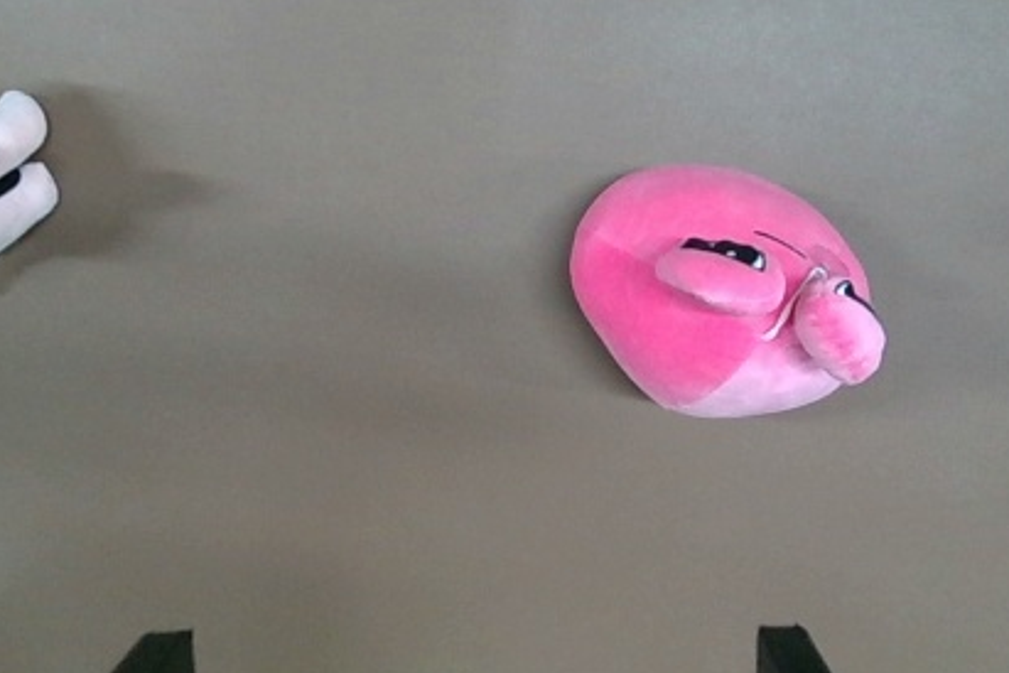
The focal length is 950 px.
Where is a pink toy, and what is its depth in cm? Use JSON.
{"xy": [718, 286], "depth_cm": 46.5}
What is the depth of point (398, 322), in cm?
68.3
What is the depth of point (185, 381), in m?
0.70
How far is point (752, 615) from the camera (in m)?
0.70
